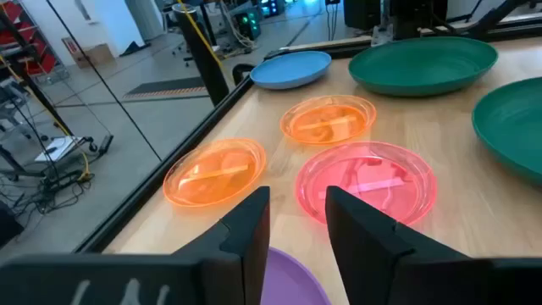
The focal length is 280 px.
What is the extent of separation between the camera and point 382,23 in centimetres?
72.4

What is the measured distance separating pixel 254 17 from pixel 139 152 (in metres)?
3.500

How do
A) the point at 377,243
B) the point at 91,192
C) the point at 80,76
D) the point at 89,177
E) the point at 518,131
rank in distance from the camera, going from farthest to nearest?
the point at 80,76
the point at 89,177
the point at 91,192
the point at 518,131
the point at 377,243

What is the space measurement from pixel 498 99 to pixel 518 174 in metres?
0.129

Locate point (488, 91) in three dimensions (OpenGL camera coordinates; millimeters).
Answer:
(343, 102, -433)

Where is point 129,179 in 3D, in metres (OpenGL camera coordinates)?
(-1.161, -0.193, -2.201)

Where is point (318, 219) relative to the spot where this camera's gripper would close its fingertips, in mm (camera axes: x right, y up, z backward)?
(39, -50, -190)

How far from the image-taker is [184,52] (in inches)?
210.12

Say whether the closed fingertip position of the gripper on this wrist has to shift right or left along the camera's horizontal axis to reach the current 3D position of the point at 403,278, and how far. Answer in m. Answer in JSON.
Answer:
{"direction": "right", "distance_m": 0.017}

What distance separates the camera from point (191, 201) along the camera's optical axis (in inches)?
14.80

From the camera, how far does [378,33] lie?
71.7 centimetres

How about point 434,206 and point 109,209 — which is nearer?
point 434,206

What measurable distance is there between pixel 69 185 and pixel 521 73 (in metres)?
2.880

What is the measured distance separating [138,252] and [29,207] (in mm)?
2612

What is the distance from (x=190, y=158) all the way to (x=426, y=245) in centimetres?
43.6

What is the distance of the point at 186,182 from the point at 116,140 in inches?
114.43

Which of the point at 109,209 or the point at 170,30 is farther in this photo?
the point at 170,30

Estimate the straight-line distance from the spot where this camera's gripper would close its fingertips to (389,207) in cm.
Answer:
22.1

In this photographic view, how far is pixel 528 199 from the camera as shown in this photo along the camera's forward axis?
0.264m

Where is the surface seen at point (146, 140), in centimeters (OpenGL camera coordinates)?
(-121.1, 14.4, -262.2)

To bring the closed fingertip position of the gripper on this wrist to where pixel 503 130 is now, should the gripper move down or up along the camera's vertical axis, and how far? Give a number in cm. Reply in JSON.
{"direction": "up", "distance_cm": 5.1}

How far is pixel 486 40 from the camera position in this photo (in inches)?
23.25

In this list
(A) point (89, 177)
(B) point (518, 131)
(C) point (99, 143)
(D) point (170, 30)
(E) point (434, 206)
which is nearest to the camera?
(E) point (434, 206)

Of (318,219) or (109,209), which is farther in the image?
(109,209)

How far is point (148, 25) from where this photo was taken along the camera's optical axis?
6.444 metres

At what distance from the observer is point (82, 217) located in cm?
192.9

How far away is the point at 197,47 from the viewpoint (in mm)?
1534
